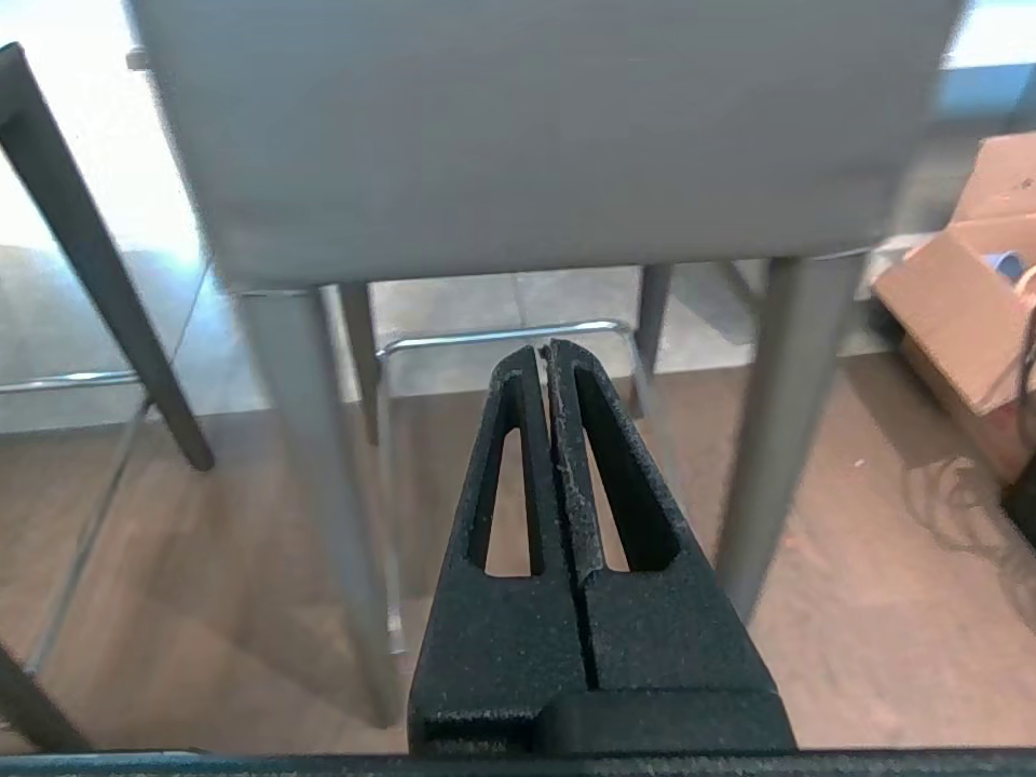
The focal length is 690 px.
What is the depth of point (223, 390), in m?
1.138
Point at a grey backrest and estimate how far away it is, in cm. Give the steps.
Pixel: (421, 136)
Edge pixels: (175, 144), (914, 144)
Apparent span = 914 - 175 = 739 px
Actual span: about 37.3 cm
Depth = focal length * actual span / apparent span = 690 * 37.3 / 739 = 34.8 cm
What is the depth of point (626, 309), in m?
1.280
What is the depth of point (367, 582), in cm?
57.5
